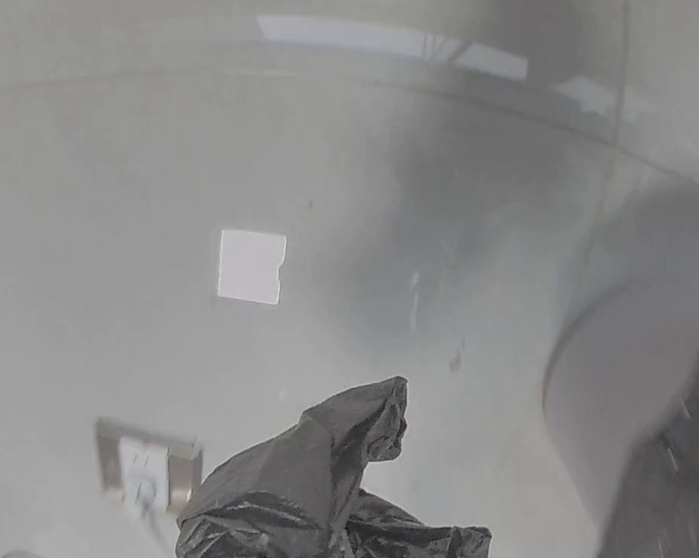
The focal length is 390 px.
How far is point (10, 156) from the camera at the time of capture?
0.808ft

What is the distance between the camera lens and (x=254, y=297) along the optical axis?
0.936 feet

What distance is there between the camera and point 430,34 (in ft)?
0.818

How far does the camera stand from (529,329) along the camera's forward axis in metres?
0.299

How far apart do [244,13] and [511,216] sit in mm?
227

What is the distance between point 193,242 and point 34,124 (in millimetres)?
172

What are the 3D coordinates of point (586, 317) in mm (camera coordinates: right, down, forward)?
(190, 24, 297)

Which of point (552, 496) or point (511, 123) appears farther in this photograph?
point (552, 496)

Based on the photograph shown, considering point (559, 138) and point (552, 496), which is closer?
point (559, 138)

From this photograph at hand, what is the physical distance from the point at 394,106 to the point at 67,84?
0.800 feet

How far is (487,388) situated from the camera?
0.309 meters

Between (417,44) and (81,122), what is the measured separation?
0.247m

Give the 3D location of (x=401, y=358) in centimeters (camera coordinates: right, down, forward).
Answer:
(4.1, 6.0, 30.0)

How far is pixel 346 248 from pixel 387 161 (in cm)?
6.6

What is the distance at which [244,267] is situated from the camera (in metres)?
0.280

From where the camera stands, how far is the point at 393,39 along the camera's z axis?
9.80 inches

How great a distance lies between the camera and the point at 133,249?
272 millimetres

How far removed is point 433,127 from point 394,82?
3.9 centimetres

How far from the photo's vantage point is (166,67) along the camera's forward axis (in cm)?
24.4

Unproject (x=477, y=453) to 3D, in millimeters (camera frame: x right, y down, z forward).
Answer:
(119, 148, 323)
